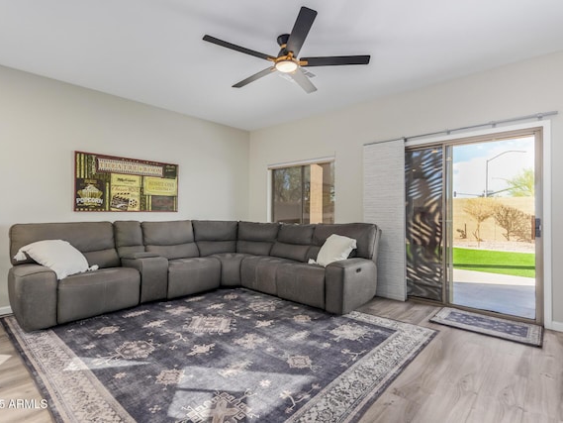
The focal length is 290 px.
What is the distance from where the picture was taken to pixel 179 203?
16.1 ft

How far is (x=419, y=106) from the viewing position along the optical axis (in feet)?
12.2

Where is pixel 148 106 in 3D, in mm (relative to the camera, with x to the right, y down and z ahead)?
(-2005, -1594, 4569)

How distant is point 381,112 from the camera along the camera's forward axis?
4071 mm

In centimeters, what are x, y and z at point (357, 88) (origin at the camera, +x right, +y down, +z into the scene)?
(99, -159, 378)

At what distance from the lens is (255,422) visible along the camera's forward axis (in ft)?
5.22

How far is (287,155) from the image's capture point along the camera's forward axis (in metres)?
5.28

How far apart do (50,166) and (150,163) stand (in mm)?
1198

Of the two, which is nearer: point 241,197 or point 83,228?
point 83,228

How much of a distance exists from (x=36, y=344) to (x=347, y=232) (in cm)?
333

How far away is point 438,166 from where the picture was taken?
364 cm

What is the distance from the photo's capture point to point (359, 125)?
4.31 metres

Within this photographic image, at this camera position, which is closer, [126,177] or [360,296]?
[360,296]

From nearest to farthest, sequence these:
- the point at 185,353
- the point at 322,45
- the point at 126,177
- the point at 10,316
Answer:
the point at 185,353
the point at 322,45
the point at 10,316
the point at 126,177

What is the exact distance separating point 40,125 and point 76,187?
0.81 metres

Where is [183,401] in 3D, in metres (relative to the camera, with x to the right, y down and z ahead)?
(-0.58, 1.12, 1.77)

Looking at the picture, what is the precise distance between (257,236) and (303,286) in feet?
5.66

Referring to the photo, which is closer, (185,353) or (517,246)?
(185,353)

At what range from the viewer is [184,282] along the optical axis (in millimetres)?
3835

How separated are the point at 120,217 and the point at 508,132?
4.99 m

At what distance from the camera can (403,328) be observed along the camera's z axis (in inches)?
113

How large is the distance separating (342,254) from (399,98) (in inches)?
87.7

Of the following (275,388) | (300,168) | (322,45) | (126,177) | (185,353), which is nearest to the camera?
(275,388)
